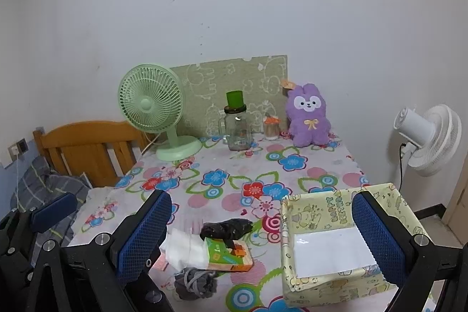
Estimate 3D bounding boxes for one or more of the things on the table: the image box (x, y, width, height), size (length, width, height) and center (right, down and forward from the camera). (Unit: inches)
- green orange box: [204, 238, 49, 34], [2.6, 1.9, 1.9], [-0.5, 6.5, 13.1] in

